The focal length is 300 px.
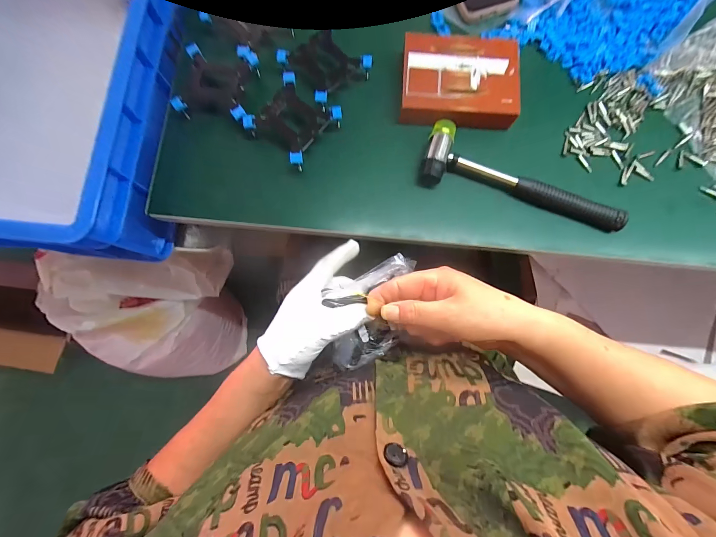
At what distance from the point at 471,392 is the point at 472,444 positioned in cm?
4.2

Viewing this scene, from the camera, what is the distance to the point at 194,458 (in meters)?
0.29

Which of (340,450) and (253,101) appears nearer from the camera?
(340,450)

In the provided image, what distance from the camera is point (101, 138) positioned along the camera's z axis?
320mm

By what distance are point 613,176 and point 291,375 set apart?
445mm

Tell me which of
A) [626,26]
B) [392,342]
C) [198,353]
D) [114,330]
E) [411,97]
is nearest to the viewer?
[392,342]

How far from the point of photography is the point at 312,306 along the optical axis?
1.018ft

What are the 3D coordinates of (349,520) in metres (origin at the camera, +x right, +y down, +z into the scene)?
(-0.005, 0.141, 0.170)

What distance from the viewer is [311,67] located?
375 mm

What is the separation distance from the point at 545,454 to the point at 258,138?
1.384ft

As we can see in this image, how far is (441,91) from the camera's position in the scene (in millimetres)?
362

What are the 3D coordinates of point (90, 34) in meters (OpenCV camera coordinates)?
(-0.719, -0.629, 0.818)

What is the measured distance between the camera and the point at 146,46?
361mm

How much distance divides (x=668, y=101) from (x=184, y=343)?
105.0 centimetres

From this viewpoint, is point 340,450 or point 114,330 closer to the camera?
point 340,450

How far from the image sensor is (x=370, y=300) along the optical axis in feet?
0.99

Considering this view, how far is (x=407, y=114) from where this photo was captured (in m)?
0.37

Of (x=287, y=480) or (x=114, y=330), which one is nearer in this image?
(x=287, y=480)

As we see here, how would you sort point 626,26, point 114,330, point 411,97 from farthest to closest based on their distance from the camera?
point 114,330 → point 626,26 → point 411,97

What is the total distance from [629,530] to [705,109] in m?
0.51

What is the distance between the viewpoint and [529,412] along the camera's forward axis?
23.1 cm

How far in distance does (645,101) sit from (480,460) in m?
0.48

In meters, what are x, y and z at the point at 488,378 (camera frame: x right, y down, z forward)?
(0.112, 0.095, 0.262)
